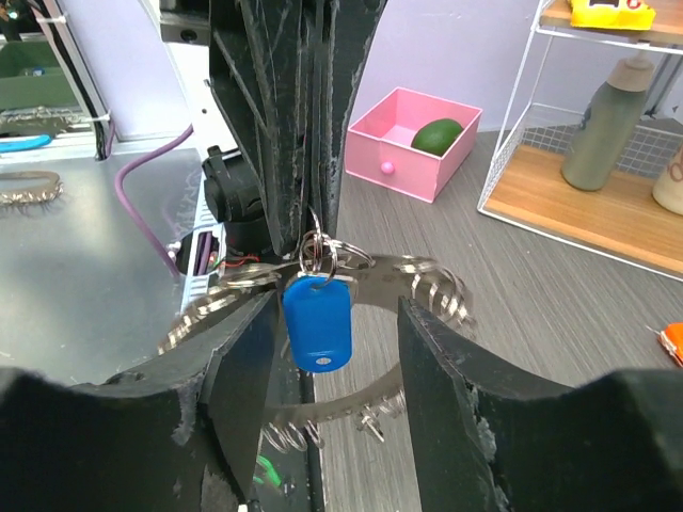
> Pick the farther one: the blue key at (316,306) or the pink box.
the pink box
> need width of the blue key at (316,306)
~2.1 cm
